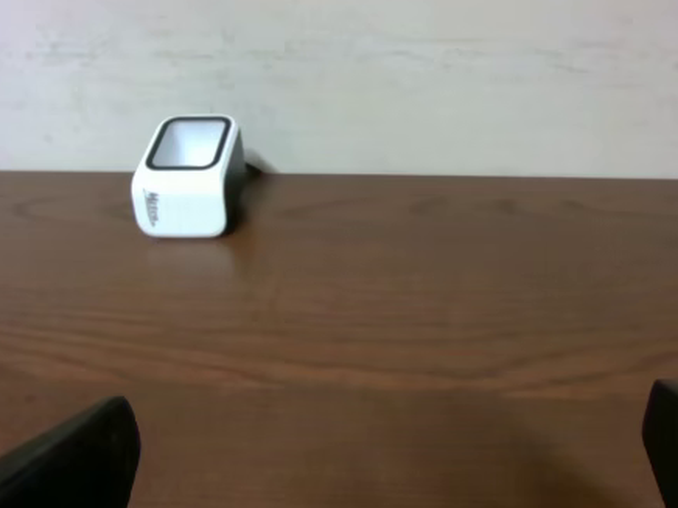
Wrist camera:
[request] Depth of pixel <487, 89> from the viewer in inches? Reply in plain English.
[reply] The camera is 21 inches from pixel <487, 89>.
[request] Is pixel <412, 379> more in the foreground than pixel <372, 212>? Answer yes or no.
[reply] Yes.
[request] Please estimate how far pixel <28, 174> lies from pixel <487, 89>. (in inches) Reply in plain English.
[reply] Looks like 22 inches.
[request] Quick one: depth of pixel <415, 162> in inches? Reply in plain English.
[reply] The camera is 23 inches from pixel <415, 162>.
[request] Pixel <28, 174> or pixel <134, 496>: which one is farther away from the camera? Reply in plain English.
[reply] Pixel <28, 174> is further.
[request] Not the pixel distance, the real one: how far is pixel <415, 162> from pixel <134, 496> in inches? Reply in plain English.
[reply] Around 18 inches.
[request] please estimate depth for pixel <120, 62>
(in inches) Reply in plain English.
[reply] Looks like 23 inches.
